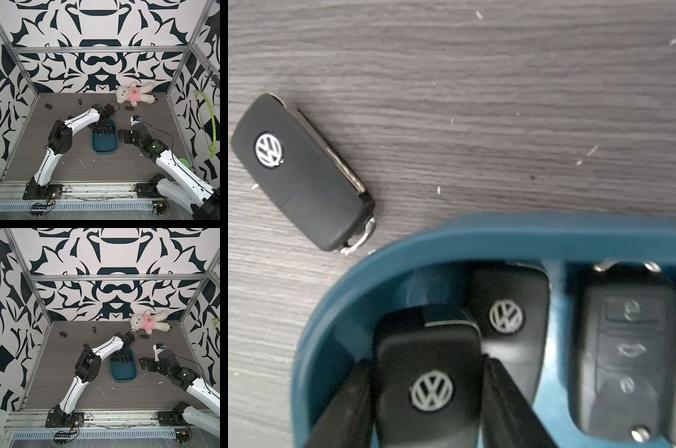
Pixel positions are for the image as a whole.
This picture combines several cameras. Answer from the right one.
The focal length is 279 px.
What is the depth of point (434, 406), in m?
0.08
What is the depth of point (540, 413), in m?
0.12
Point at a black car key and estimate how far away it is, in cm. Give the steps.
Pixel: (429, 413)
Edges: (373, 391), (480, 391)
Size in pixels = 480 − 373 = 107 px
True size ≈ 3.0 cm
Depth = focal length × true size ÷ size in pixels = 279 × 3.0 ÷ 107 = 7.8 cm
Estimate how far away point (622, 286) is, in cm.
9.0
